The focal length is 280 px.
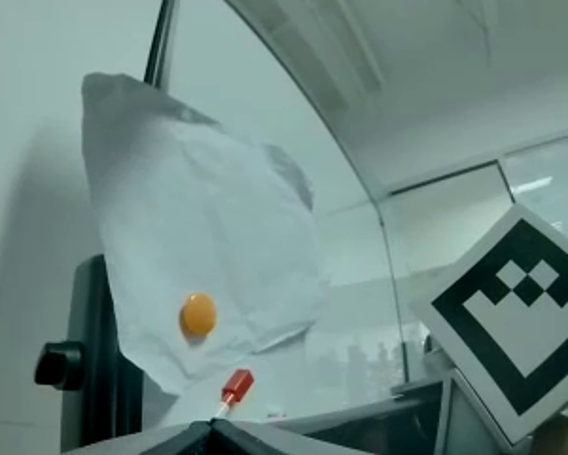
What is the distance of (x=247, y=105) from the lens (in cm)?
38.4

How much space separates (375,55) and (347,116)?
634 mm

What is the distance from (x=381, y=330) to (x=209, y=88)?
75.1 cm

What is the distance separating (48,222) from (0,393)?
28.5 centimetres

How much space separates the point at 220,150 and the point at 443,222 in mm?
2525

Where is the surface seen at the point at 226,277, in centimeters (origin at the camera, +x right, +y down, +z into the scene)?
(-4.5, 4.0, 22.1)

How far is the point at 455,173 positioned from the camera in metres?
2.252

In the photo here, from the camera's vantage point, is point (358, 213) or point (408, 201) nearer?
point (358, 213)

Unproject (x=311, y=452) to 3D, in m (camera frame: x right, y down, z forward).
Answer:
(0.012, 0.066, 0.072)

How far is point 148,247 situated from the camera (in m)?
0.158

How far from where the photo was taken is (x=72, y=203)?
0.424 metres

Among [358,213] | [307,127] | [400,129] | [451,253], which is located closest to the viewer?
[307,127]

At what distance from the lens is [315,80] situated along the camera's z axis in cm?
275.7

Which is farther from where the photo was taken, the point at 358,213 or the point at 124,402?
the point at 358,213

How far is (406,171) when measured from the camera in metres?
2.438

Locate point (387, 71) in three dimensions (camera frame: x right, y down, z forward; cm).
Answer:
(105.7, -152.7, 278.5)

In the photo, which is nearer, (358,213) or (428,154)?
(358,213)

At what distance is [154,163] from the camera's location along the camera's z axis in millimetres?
182

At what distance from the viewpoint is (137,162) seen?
0.169 meters

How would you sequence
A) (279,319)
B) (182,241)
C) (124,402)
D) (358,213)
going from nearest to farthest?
(124,402)
(182,241)
(279,319)
(358,213)

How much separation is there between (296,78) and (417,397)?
0.747 m

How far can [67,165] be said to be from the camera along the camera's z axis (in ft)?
1.430

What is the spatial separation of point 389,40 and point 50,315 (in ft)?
10.364
